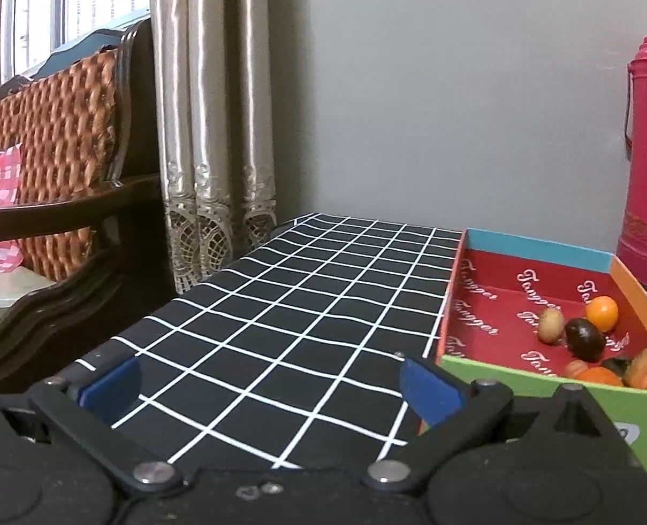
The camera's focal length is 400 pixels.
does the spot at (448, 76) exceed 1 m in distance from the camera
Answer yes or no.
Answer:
No
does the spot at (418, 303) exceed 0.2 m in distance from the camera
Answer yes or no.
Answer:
Yes
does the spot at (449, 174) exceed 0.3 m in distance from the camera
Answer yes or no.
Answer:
Yes
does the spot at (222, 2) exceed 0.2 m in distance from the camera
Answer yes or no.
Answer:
Yes
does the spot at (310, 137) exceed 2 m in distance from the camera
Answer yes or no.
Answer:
No
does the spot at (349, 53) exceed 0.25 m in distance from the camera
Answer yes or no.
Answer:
Yes
